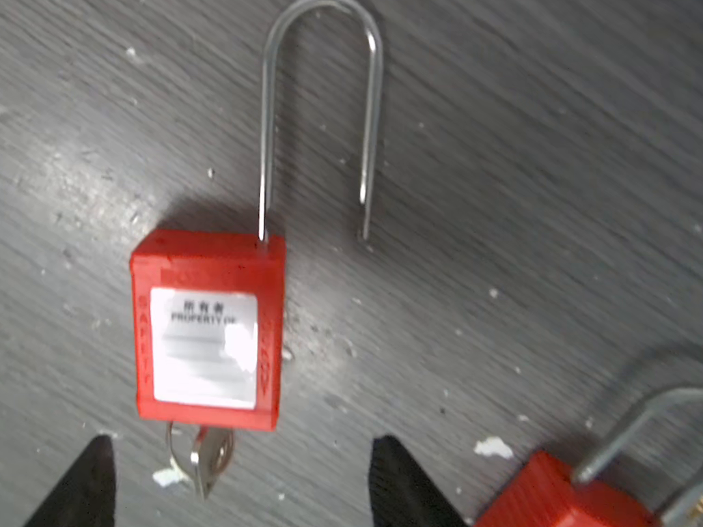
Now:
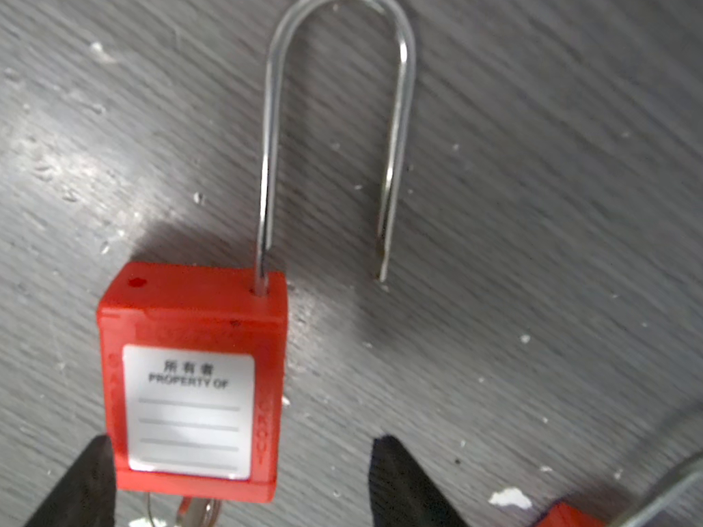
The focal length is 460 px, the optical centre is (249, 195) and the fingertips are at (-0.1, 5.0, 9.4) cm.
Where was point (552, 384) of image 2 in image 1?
[521, 336]
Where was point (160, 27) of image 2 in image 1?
[181, 34]
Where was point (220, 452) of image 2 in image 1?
[230, 383]
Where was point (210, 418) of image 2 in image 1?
[221, 353]
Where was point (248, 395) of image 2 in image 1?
[252, 331]
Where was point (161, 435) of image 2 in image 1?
[181, 368]
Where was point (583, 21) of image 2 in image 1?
[517, 19]
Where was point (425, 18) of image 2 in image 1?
[389, 21]
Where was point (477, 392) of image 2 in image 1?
[456, 344]
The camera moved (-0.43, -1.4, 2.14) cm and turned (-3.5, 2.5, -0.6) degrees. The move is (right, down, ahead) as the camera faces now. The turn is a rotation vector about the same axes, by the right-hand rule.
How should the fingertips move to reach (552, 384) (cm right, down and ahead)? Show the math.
In image 1: (521, 336)
Lens distortion: small
With the camera's turn undone = (521, 336) rotated by (3.5, -2.5, 0.6) degrees = (489, 305)
Shift in y = 305 − 384 = -79 px
Pixels from centre = 305 − 195 = 110 px
Depth = (focal length × move down − pixels from centre × move ahead) / shift = (460 × (-1.4) − 110 × 2.14) / (-79) = (-644 − 235.4) / (-79) = -879.4 / (-79) = 11.1 cm
Right of the camera ≈ 7.4 cm
Down from the camera ≈ 4.3 cm
Offset = (right, down, depth) − fingertips = (7.4, 4.3, 11.1) − (-0.1, 5.0, 9.4) = (7.5, -0.7, 1.7) cm
Would closing now pinch that exact spot? no
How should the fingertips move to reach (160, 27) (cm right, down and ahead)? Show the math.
In image 1: (181, 34)
Lens distortion: small, but non-square pixels can throw off triangulation
Depth by eye ≈ 9.2 cm
Right of the camera ≈ -1.8 cm
Down from the camera ≈ -3.1 cm
Offset = (right, down, depth) − fingertips = (-1.8, -3.1, 9.2) − (-0.1, 5.0, 9.4) = (-1.7, -8.1, -0.2) cm
Would closing now pinch that exact spot? no
